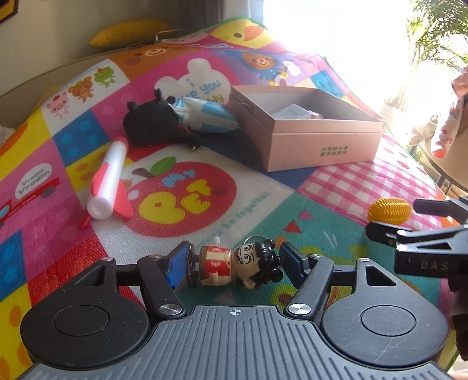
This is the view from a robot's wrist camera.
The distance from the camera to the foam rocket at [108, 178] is 8.0 in.
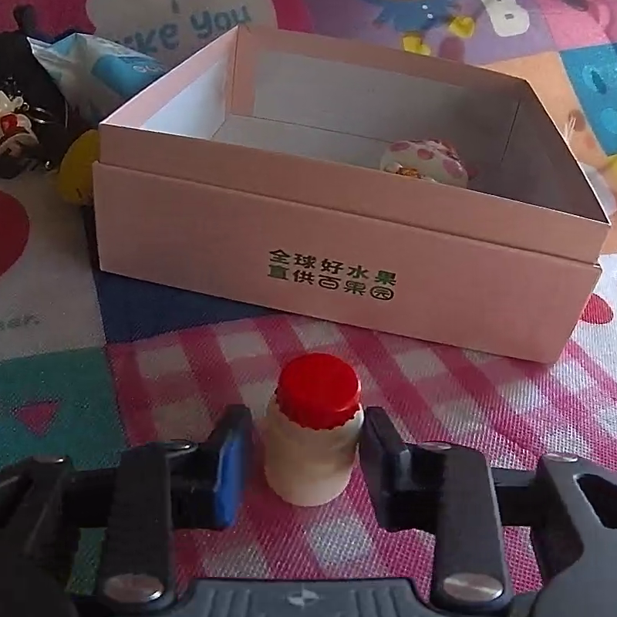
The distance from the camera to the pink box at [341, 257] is 8.3 in.
